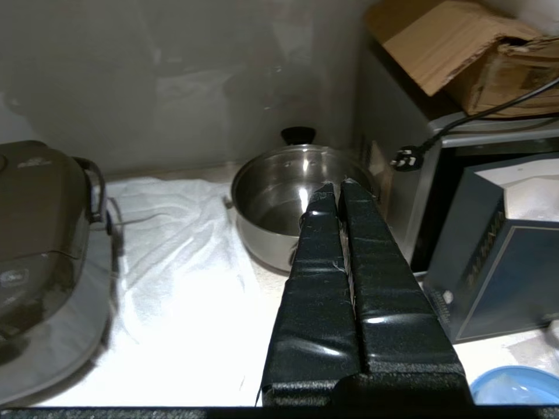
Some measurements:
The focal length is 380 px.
In this picture, how far from the camera is the spot at pixel [410, 170]? Answer: about 459 millimeters
How far is the spot at pixel [183, 82] from me, looking through this camera? Answer: about 704 millimeters
The spot at pixel [126, 198] is how far from the camera? Answer: about 770 millimeters
the depth at the spot at pixel [227, 142]? Answer: about 805 millimeters
Please identify which of the spot at pixel [121, 39] and the spot at pixel [503, 338] is nearest the camera. Answer: the spot at pixel [503, 338]
Is the spot at pixel [257, 327] less than 300 millimeters away from where the picture was taken? Answer: no
Say how far the spot at pixel [126, 198] is from the spot at pixel [121, 39]. Answer: about 292 millimeters
Estimate the real-world distance between the spot at pixel [183, 82] and the spot at pixel [257, 327]. Answer: about 455 millimeters
